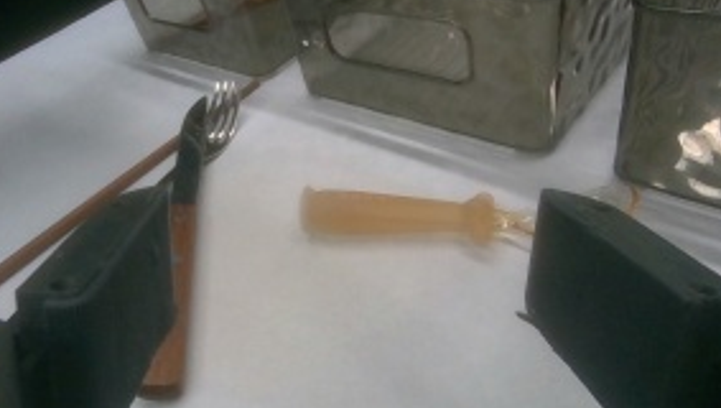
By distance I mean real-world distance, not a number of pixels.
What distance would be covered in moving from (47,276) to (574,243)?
0.076 m

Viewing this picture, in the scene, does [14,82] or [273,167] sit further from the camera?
[14,82]

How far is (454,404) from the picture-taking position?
0.182 metres

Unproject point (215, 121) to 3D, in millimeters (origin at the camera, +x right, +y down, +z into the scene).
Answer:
(-88, -50, 326)

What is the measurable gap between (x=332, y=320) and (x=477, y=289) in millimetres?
55

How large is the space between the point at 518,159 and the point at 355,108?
9.7cm

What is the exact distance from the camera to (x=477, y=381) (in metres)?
0.187

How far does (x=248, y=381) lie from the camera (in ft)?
0.654

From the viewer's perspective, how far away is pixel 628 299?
0.079 m

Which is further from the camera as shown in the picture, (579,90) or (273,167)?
(273,167)

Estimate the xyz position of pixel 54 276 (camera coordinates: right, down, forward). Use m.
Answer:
(-0.039, 0.009, 0.067)

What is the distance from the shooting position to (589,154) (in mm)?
254

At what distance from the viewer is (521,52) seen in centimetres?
22.5

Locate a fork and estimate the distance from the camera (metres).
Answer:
(189, 195), 0.270 metres

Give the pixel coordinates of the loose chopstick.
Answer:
(54, 233)

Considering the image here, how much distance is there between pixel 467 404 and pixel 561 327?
98mm

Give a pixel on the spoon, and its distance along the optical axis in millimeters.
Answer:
(398, 215), 233 millimeters

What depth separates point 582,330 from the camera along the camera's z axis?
8.9 centimetres

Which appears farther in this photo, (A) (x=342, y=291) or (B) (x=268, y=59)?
(B) (x=268, y=59)

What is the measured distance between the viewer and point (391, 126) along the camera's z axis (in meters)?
0.295
